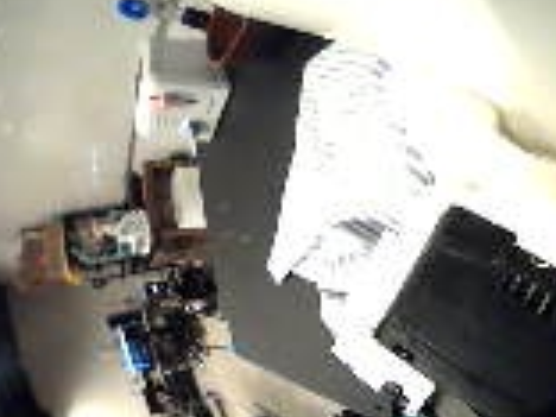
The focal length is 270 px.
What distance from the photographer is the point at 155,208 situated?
1363 mm

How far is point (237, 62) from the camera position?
0.411 metres

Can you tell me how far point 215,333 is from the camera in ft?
11.049

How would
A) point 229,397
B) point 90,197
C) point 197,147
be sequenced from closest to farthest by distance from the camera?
point 197,147 → point 90,197 → point 229,397

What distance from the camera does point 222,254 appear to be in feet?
2.228

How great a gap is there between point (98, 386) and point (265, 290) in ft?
22.042

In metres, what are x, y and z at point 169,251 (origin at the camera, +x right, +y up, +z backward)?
(-0.585, -0.207, -1.410)

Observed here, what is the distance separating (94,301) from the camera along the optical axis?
521.8 centimetres

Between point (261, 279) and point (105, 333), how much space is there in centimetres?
642.0

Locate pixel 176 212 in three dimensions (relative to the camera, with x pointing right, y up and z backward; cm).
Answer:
(-51.4, -0.3, -136.5)

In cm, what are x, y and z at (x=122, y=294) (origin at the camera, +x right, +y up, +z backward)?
(-352.7, -171.6, -547.8)

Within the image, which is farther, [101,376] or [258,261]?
[101,376]

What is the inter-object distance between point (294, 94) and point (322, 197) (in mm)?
174

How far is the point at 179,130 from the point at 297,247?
0.413 m

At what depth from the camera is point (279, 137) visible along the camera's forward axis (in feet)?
1.463

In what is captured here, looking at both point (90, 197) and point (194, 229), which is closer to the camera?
point (194, 229)

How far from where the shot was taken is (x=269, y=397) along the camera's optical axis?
2.228 meters

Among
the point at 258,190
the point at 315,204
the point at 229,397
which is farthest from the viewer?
the point at 229,397

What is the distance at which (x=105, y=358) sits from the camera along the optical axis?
15.899 feet

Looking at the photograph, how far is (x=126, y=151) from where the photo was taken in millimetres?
1348

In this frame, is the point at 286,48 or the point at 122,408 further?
the point at 122,408

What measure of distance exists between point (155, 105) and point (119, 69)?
460 mm

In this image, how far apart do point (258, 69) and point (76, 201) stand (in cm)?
188.5
